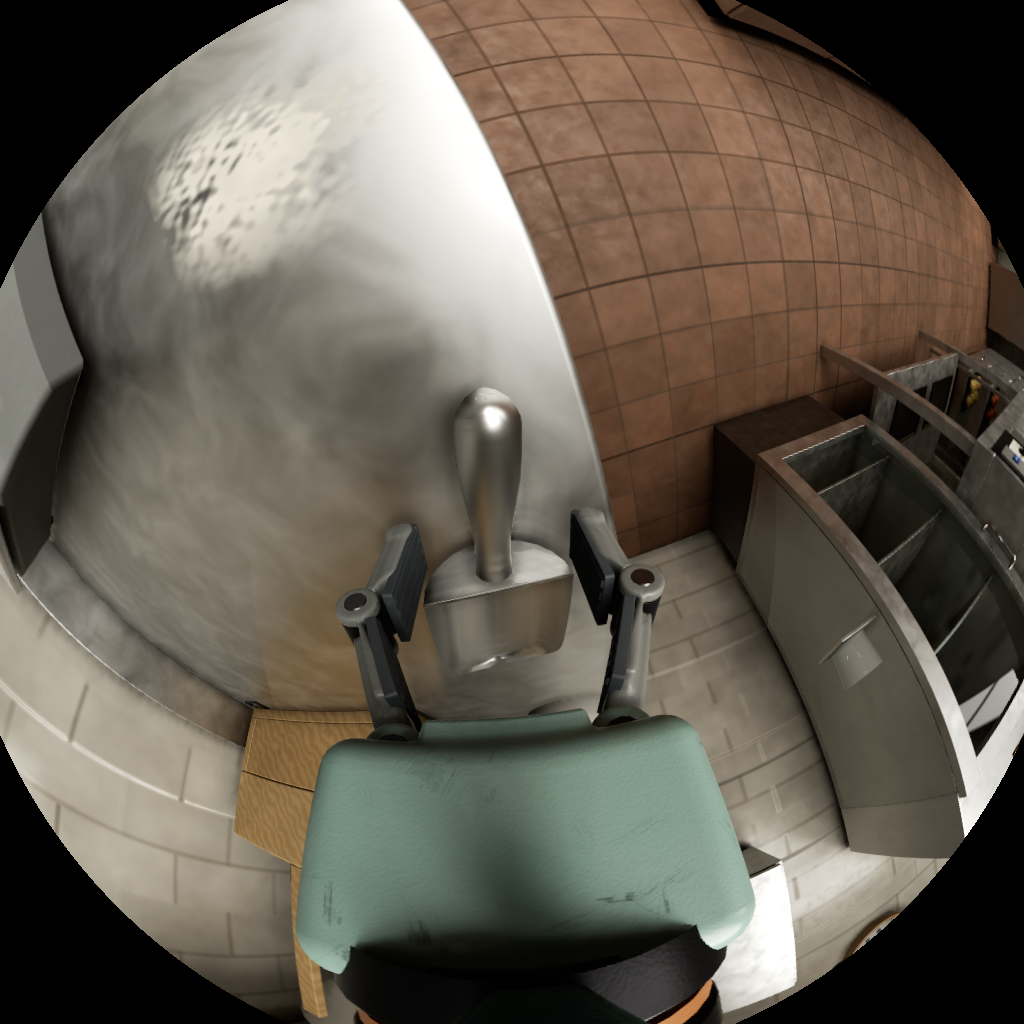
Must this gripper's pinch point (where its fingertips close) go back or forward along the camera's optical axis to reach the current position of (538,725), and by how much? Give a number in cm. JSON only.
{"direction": "back", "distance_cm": 8.2}

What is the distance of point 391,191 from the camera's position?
0.07m

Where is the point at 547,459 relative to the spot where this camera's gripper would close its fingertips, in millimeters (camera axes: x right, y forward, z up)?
(22, 10, 40)

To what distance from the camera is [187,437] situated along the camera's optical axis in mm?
113

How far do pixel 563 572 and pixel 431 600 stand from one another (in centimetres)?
6.2

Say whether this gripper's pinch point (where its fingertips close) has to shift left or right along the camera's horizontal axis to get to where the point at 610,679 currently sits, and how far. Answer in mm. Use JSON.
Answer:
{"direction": "right", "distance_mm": 30}

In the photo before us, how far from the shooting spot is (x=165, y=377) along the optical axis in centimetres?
9.1

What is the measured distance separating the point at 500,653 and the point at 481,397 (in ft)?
0.71

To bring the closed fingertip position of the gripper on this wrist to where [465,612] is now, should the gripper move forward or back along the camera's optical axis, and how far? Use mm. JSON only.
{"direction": "forward", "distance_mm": 59}

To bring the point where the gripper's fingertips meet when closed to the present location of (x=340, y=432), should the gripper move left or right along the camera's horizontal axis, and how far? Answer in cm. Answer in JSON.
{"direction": "left", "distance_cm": 6.6}

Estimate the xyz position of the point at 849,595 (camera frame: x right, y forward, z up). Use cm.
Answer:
(84.2, 51.7, -20.8)

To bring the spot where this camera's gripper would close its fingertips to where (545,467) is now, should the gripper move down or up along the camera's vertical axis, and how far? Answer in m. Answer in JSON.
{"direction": "up", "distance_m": 0.037}

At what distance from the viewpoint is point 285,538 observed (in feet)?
0.53

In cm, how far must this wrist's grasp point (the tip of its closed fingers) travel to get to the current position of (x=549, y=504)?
4.2

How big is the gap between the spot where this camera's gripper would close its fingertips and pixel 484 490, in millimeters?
36

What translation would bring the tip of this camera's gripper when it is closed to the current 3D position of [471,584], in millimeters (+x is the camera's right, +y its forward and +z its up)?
(-12, 15, -16)

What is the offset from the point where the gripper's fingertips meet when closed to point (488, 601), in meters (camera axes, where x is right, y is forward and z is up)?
(-0.008, 0.067, -0.038)

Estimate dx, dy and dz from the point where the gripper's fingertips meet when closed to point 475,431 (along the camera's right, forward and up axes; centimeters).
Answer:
(-0.4, -4.1, 4.0)

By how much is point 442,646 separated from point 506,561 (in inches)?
2.92

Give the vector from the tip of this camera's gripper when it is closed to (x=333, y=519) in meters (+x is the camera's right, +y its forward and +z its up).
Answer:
(-0.085, 0.021, 0.014)
